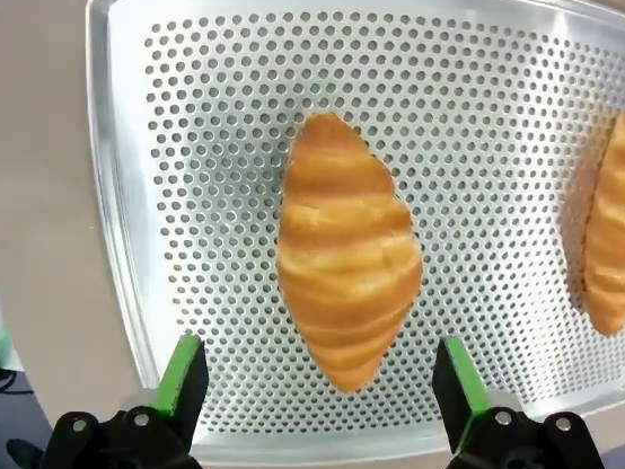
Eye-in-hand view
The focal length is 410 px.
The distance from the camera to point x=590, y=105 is 19.2 cm.
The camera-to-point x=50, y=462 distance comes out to 6.8 cm.
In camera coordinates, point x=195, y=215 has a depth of 20.5 cm.
